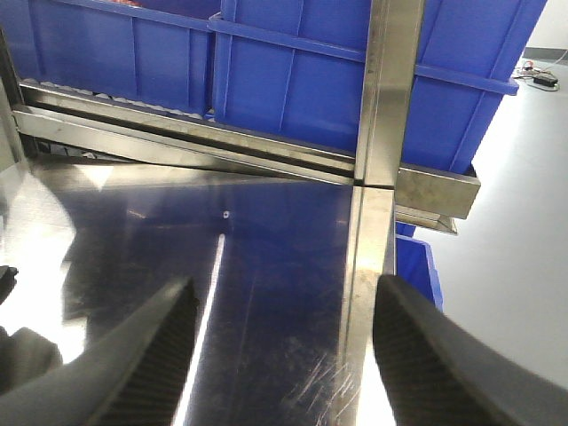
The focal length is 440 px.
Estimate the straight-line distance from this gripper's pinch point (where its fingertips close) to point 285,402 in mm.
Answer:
271

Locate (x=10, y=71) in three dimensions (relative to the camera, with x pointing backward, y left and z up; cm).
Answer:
(-71.2, 44.0, 20.4)

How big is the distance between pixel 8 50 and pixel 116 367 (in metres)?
0.804

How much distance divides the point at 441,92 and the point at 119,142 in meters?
0.514

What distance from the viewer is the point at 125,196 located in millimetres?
633

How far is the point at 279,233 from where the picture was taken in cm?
55.9

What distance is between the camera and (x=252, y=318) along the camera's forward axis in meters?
0.433

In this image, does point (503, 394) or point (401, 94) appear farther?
point (401, 94)

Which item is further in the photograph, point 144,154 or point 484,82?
point 144,154

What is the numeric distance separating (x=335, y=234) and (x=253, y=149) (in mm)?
243

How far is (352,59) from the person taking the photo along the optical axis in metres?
0.655

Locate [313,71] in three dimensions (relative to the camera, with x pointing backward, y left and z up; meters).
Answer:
(-0.689, -0.045, 0.199)

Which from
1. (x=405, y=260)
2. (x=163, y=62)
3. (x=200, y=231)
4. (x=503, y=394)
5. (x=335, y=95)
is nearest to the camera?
(x=503, y=394)

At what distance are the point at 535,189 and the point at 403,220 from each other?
1.605 m

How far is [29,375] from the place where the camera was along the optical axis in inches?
14.77

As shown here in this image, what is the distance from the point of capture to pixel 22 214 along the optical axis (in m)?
0.588

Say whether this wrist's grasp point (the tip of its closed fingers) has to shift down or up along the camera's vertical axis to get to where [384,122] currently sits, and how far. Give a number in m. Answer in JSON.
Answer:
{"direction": "up", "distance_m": 0.137}

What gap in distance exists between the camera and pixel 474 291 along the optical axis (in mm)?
1459

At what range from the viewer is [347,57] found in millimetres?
655

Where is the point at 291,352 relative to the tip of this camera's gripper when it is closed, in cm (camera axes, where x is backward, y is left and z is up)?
(-27.8, -0.6, -10.9)

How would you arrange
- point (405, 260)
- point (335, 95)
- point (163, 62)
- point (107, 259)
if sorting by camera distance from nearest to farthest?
point (107, 259) → point (335, 95) → point (163, 62) → point (405, 260)

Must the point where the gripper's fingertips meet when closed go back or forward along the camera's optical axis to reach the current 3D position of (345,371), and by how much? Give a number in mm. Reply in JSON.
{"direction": "forward", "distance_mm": 261}

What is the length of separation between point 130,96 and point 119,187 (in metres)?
0.245

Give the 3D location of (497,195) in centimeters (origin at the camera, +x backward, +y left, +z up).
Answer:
(-198.1, -94.6, 1.4)

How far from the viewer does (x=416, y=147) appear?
0.724m

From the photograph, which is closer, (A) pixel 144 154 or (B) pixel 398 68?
(B) pixel 398 68

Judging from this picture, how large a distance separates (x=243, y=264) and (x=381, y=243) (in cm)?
17.0
